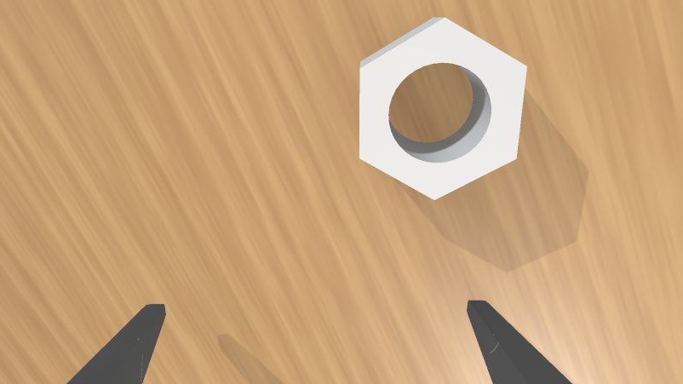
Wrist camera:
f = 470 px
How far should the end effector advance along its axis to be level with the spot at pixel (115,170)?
About 16 mm, forward only.
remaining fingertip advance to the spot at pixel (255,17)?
13 mm ahead.
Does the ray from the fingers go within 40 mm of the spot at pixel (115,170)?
No
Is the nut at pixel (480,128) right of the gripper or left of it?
Right, as far as I can tell.
